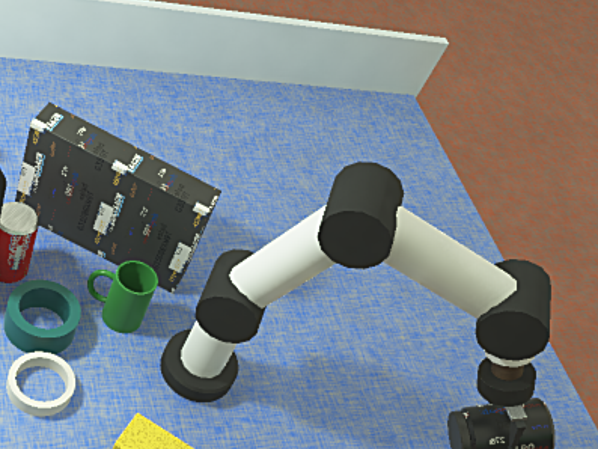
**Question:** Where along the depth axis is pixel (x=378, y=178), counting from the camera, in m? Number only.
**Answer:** 1.11

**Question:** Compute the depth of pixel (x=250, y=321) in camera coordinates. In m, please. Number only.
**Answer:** 1.22

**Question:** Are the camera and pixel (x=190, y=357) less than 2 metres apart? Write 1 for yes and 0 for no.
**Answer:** 1

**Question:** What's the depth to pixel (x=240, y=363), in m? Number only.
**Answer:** 1.44

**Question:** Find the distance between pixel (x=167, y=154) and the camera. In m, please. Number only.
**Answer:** 1.71

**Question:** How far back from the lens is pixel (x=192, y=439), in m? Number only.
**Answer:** 1.30

